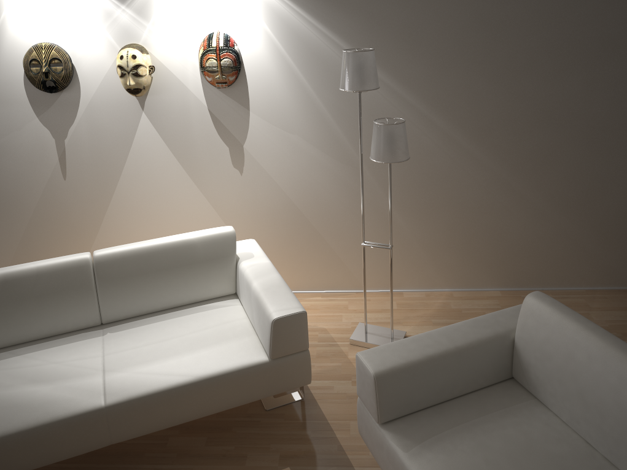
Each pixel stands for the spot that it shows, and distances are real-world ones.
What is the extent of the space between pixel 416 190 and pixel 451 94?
0.65 m

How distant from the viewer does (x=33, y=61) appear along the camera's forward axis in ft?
10.5

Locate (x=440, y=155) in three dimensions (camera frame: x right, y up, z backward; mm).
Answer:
(791, 494, -3327)

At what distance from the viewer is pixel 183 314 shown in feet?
9.33

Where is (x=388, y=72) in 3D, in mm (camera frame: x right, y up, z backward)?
(453, 972, -3134)

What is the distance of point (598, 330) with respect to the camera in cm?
197

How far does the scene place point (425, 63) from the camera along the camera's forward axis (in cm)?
310

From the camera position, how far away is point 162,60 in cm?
319

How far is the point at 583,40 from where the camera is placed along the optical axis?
2.99m

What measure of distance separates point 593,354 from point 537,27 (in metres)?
1.94

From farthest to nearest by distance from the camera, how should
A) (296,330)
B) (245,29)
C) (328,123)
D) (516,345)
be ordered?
(328,123), (245,29), (296,330), (516,345)

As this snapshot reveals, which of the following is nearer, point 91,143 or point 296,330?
point 296,330

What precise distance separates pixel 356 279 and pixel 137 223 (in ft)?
4.98

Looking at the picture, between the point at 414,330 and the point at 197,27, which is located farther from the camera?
the point at 414,330

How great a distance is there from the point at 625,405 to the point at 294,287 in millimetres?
2259

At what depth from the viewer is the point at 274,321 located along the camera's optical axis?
2441 mm

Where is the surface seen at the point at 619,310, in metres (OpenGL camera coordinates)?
(1.87, -0.45, -3.40)

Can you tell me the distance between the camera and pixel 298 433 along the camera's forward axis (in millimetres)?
2640

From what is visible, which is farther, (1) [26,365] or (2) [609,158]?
(2) [609,158]

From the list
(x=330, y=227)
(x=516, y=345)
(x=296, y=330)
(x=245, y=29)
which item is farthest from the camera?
(x=330, y=227)

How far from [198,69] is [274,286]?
1.45m

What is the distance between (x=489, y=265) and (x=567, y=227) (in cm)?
54

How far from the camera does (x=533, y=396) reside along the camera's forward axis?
2.20m
